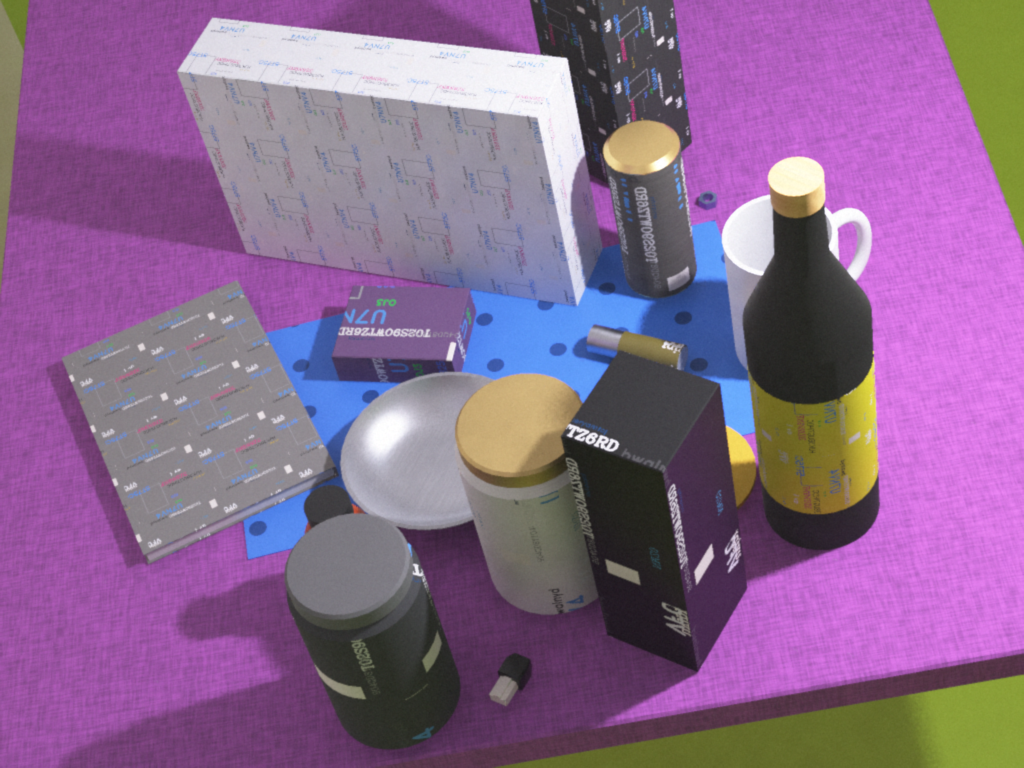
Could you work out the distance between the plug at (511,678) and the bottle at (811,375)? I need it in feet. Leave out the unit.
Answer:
0.9
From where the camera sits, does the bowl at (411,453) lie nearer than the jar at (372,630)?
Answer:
No.
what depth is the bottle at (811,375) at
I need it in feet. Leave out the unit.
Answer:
3.8
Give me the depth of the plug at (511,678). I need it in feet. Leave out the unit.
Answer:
4.1
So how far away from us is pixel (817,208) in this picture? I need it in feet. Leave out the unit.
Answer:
3.5
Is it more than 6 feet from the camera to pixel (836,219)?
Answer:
No.
